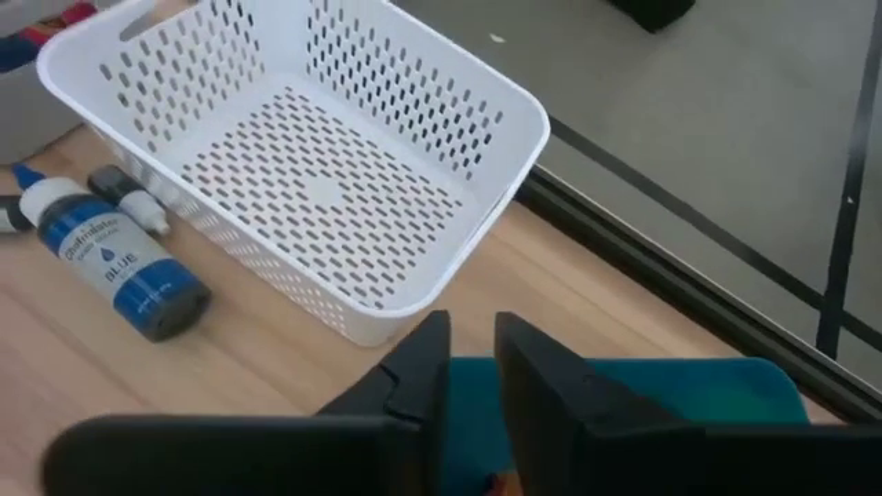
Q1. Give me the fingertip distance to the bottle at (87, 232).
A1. about 0.199 metres

